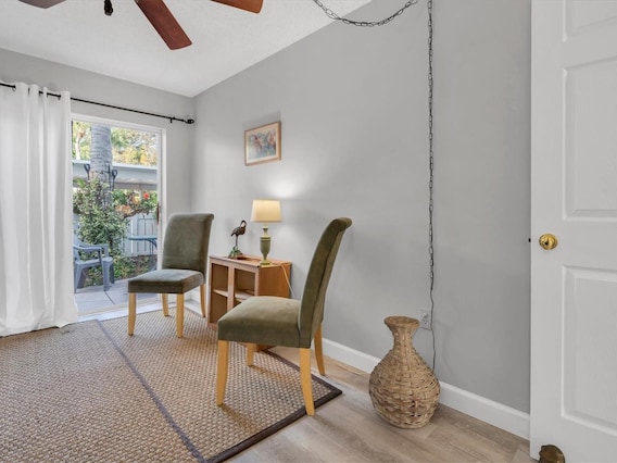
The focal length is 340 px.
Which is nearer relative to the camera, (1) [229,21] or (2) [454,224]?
(2) [454,224]

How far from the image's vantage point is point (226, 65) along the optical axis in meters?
3.18

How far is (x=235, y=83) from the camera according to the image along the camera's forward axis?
11.1 feet

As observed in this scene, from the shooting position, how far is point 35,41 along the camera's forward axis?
2769 mm

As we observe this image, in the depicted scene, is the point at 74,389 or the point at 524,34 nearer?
the point at 524,34

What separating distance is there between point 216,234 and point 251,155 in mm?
1043

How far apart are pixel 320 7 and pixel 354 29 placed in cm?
27

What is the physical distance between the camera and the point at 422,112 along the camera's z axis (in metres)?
1.94

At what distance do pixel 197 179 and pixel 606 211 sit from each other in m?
3.69

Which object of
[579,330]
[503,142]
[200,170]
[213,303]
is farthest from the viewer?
[200,170]

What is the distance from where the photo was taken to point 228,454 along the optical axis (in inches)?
57.2

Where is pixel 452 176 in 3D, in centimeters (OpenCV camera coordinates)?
(78, -30, 182)

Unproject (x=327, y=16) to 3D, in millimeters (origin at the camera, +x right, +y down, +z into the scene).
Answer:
(133, -1498, 2362)

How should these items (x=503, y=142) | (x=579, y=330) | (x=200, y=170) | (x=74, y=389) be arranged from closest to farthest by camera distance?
(x=579, y=330) → (x=503, y=142) → (x=74, y=389) → (x=200, y=170)

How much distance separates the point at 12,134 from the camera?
113 inches

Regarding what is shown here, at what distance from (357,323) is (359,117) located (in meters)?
1.39

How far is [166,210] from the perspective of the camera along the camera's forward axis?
389 centimetres

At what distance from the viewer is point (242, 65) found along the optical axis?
3.17 meters

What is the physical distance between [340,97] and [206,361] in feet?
6.83

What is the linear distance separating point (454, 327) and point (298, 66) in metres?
2.20

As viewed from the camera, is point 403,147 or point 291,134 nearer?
point 403,147

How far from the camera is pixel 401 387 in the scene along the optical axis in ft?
5.39

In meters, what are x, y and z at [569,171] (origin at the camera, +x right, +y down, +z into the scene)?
(1.05, -0.24, 1.35)
